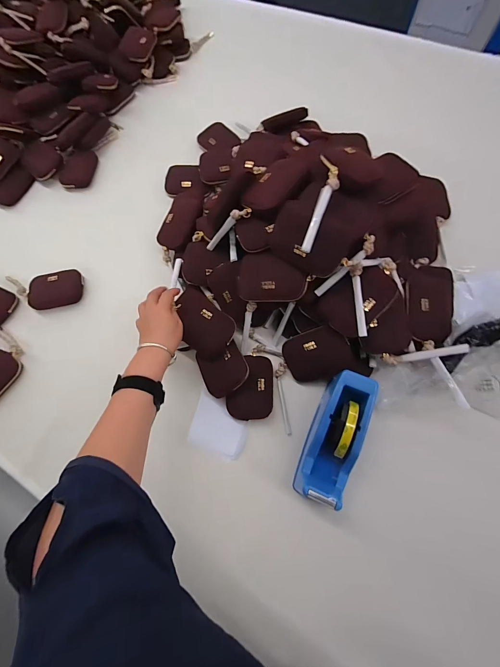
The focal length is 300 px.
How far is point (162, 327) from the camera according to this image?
18.20 inches

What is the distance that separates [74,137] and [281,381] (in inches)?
33.37

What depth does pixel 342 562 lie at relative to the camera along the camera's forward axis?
0.47 meters

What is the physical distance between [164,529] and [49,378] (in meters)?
0.42

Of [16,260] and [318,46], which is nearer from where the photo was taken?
[16,260]

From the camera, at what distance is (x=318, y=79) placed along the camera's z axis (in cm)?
89.7

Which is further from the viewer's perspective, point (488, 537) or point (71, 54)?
point (71, 54)

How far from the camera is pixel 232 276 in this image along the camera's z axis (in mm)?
550

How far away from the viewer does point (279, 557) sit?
1.543 ft

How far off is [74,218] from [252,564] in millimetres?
852

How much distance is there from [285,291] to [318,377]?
0.17 metres

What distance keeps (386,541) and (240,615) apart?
0.871ft

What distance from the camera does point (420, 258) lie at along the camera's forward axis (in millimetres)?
556

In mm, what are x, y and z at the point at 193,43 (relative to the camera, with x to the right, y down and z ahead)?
(-182, -926, 946)

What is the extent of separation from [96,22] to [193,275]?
2.908 ft

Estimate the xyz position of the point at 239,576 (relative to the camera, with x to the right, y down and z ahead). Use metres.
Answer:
(-0.017, 0.381, 0.466)

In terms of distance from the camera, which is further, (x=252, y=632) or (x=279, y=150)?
(x=279, y=150)

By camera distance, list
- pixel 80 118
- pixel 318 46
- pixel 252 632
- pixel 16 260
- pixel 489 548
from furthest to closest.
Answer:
pixel 318 46, pixel 80 118, pixel 16 260, pixel 489 548, pixel 252 632

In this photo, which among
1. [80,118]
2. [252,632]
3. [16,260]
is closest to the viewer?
[252,632]

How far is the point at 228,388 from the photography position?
1.727 feet

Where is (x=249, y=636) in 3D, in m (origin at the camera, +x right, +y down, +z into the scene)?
(0.000, 0.446, 0.437)

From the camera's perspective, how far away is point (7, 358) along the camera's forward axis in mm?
609

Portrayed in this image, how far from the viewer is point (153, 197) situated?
769 millimetres
